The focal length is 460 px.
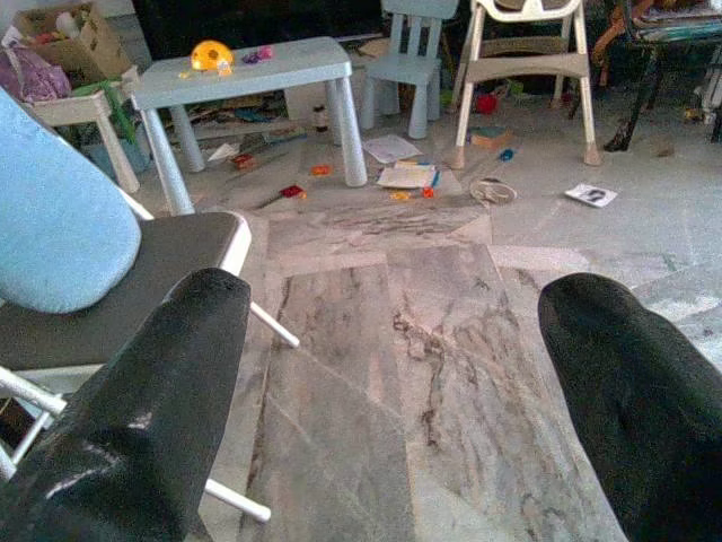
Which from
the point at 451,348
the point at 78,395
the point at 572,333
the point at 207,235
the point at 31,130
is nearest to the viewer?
the point at 78,395

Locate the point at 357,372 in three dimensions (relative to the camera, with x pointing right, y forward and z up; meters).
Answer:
(-0.020, 1.067, -0.226)

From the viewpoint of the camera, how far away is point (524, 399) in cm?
97.6

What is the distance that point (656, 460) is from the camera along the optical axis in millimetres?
65

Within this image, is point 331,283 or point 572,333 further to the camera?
point 331,283

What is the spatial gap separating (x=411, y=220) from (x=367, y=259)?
24.4 cm

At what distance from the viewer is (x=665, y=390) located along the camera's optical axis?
6.5cm

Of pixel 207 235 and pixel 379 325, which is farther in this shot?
pixel 379 325

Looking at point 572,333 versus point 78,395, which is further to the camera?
point 572,333

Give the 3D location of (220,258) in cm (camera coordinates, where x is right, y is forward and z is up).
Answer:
(-25.2, 80.0, 2.8)

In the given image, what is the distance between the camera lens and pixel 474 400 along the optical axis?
98.4cm

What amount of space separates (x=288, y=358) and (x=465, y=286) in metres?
0.512

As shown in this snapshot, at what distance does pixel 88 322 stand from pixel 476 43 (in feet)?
5.417

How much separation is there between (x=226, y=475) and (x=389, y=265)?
0.709 meters

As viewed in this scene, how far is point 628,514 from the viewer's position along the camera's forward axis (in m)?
0.073

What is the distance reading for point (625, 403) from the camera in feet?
0.233

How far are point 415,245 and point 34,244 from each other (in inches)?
39.07

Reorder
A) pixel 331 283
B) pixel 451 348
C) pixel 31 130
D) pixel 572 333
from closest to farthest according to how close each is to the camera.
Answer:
pixel 572 333 → pixel 31 130 → pixel 451 348 → pixel 331 283

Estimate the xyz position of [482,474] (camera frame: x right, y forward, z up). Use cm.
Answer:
(21.7, 86.1, -37.3)

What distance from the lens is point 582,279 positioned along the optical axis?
9.6 centimetres

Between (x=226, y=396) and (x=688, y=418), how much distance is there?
0.077 meters

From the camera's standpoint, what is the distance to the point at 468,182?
1.716 meters

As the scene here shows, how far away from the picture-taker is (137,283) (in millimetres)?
763
